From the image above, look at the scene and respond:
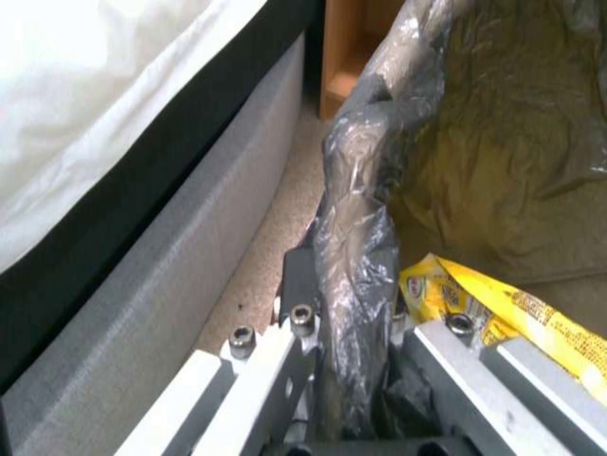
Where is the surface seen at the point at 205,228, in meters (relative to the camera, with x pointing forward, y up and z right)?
(0.467, 0.003, -0.146)

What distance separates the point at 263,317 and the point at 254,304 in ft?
0.085

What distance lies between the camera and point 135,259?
15.67 inches

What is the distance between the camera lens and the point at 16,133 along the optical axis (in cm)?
20.0

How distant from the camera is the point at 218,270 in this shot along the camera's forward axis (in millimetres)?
547

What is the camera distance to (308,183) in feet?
2.447

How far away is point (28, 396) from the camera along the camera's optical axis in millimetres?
319

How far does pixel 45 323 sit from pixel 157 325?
0.121 m

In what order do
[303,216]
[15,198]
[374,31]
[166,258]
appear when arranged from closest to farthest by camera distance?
1. [15,198]
2. [166,258]
3. [303,216]
4. [374,31]

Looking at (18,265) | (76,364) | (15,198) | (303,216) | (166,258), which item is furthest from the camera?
(303,216)

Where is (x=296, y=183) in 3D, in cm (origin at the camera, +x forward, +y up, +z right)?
(74.4, 8.5, -1.8)

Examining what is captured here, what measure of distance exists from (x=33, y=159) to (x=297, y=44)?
57.8 centimetres

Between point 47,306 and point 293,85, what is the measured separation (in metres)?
0.546

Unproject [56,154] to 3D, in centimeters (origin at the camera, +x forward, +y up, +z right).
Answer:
(23.8, 4.4, -19.0)

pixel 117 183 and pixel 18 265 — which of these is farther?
pixel 117 183

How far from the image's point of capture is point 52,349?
0.340m

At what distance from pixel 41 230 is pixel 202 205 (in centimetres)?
21.0

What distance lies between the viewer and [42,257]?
0.978 feet

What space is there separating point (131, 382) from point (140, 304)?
0.299 feet

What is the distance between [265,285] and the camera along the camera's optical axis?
2.006ft

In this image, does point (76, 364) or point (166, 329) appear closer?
point (76, 364)

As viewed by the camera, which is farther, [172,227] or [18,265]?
[172,227]

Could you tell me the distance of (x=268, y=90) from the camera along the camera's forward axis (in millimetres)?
595
